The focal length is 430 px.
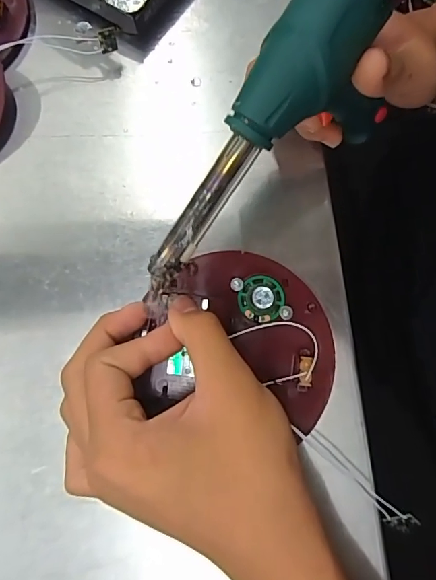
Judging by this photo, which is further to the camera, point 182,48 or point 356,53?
point 182,48

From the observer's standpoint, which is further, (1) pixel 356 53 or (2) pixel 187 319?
(2) pixel 187 319

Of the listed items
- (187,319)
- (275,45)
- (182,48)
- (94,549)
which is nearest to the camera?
(275,45)

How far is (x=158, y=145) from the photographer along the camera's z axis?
29.0 cm

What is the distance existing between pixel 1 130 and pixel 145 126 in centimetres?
10.1

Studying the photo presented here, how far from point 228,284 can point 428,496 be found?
246mm

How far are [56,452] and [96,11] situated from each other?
11.50 inches

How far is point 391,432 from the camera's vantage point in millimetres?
412

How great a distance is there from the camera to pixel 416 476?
1.260 ft

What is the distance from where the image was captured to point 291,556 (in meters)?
0.194

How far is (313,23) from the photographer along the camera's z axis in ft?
0.570

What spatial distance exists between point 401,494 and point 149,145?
0.335m

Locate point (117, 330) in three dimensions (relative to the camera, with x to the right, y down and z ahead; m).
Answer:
(-0.055, 0.019, 0.247)

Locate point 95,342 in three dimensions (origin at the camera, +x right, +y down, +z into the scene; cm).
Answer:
(-6.6, 2.5, 24.2)

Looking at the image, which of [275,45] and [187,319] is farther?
[187,319]

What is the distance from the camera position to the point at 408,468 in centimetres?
39.0

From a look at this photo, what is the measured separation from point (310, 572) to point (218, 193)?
16.3 cm

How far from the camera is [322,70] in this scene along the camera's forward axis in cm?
18.2

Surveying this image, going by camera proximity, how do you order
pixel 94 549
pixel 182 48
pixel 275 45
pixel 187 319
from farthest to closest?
pixel 182 48 > pixel 94 549 > pixel 187 319 > pixel 275 45

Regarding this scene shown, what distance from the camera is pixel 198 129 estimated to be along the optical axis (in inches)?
11.35

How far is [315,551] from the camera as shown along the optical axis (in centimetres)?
19.5

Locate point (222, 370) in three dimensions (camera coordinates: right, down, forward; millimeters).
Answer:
(2, 35, 215)

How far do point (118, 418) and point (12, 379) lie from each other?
0.348 feet
